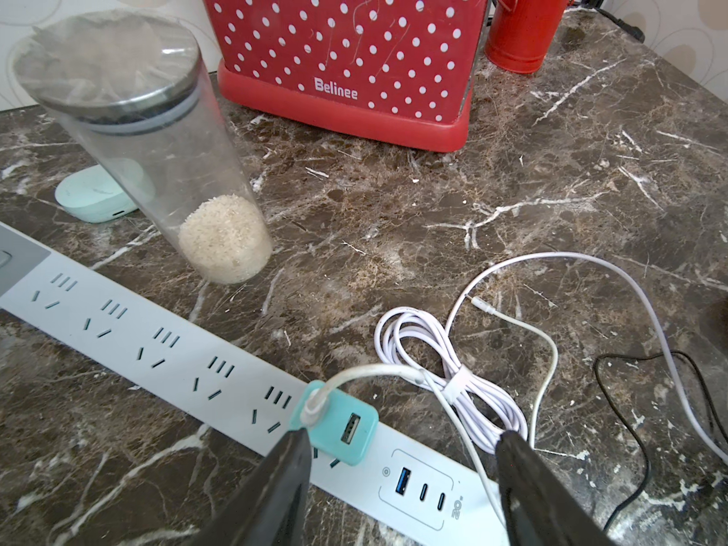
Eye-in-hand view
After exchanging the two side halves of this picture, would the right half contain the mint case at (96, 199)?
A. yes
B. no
A
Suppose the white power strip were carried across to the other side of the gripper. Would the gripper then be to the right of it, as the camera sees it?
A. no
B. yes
A
